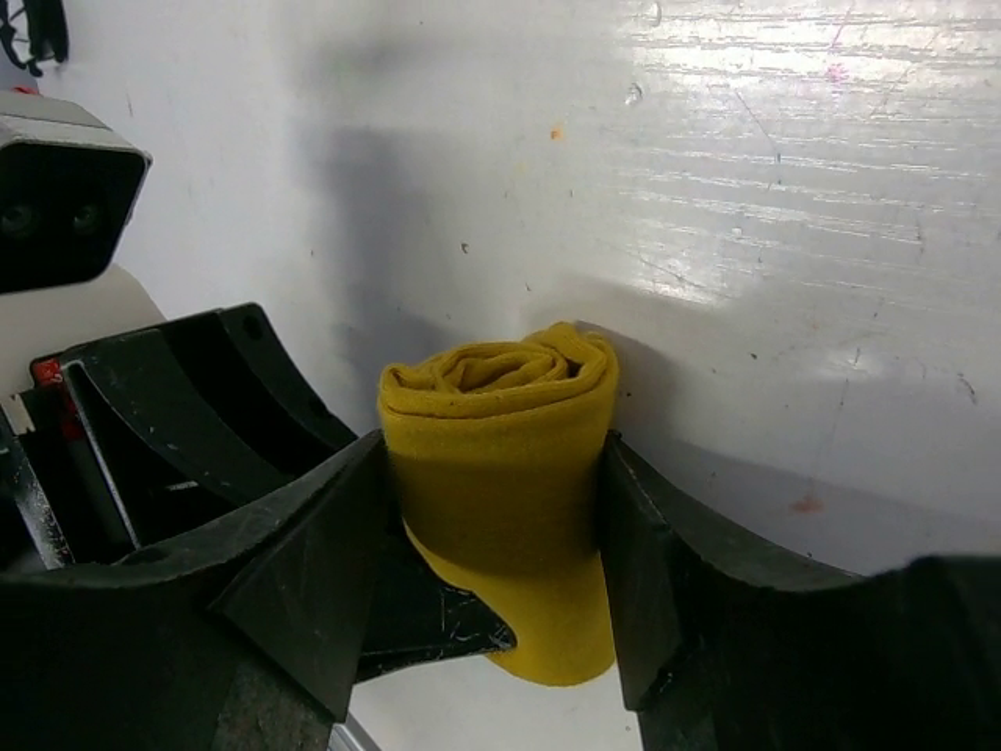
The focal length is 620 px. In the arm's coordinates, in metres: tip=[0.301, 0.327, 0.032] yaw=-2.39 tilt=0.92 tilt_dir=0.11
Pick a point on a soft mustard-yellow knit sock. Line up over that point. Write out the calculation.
Soft mustard-yellow knit sock: at (495, 426)
Where the gripper would land: (491, 448)
Offset right in the image ≈ 0.020 m
Offset up in the image ≈ 0.018 m
Image right, in the arm's axes = (cos(yaw), sin(yaw)) = (cos(-2.39), sin(-2.39)) = (-0.731, -0.683)
Image up, in the arm's axes = (-sin(yaw), cos(yaw)) = (0.683, -0.731)
Move = offset right × image right + offset up × image up = 0.020 × (-0.731, -0.683) + 0.018 × (0.683, -0.731) = (-0.002, -0.027) m
Goal = tip + move = (0.301, 0.327) + (-0.002, -0.027) = (0.299, 0.300) m
Length of the move = √((-0.002)² + (-0.027)²) = 0.027 m
Lined up before moving (within 0.02 m)? 0.027 ≥ 0.02, so no
